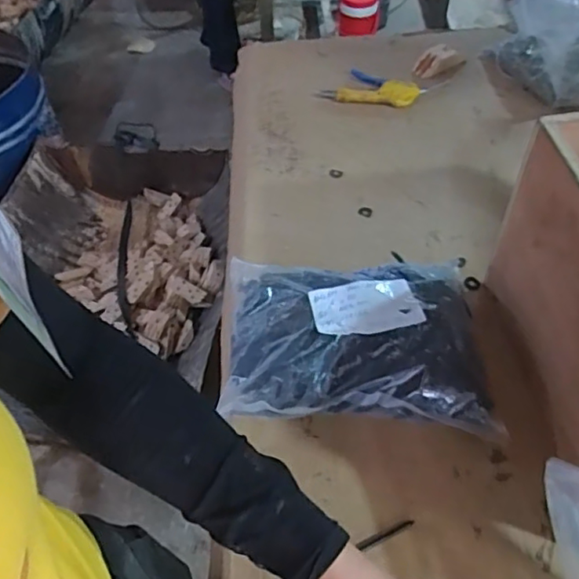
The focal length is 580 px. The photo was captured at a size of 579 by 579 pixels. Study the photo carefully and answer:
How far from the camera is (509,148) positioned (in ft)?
2.73

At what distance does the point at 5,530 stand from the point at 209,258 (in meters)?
1.44

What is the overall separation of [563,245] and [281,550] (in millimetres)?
357

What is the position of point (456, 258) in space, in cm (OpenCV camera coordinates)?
(20.8, -3.9, 71.6)

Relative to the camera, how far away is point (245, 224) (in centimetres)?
79.9

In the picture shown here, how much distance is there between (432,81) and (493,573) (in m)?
0.74

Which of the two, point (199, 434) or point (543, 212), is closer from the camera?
point (199, 434)

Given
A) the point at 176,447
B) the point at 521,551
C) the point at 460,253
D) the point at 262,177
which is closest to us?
the point at 176,447

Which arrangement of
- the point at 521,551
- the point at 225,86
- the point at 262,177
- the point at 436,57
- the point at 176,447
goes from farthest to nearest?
the point at 225,86 → the point at 436,57 → the point at 262,177 → the point at 521,551 → the point at 176,447

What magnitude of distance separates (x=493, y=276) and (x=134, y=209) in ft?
4.83

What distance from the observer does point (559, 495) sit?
0.43 m

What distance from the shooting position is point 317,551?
1.118 ft

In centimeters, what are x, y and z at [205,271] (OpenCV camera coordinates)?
(-22.9, -4.9, 158.8)

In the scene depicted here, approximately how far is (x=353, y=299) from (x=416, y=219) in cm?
21.9

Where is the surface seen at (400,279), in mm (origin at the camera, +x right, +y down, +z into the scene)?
(120, -11, 623)

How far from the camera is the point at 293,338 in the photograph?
59.2cm

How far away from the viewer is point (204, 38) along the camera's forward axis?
8.710 feet

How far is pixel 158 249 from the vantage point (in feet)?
5.66

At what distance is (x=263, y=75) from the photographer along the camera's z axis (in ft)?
3.27

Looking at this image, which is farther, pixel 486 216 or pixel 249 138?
pixel 249 138

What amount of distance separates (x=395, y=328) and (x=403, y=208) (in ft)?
0.84

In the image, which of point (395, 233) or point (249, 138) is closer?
point (395, 233)

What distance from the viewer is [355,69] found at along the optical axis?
972 mm
